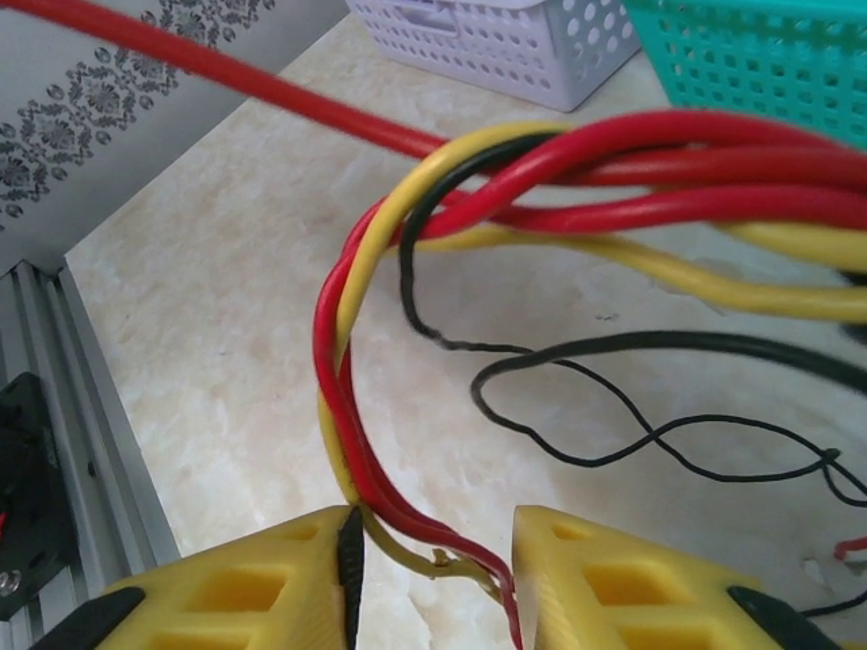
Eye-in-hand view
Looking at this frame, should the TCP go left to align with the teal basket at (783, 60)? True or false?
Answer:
false
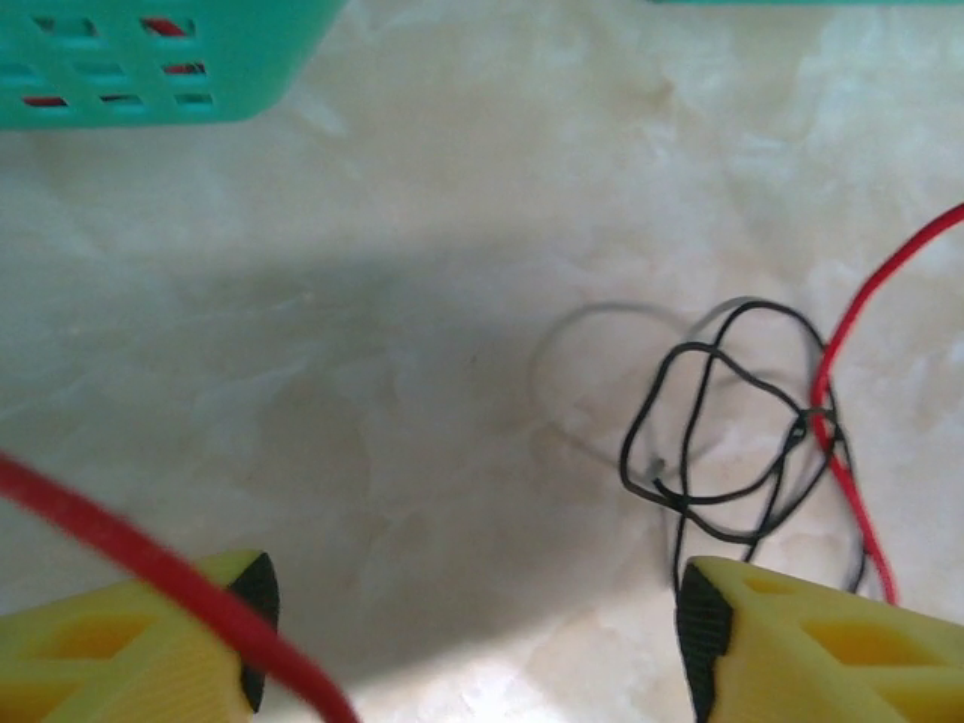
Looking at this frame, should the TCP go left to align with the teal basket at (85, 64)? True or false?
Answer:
true
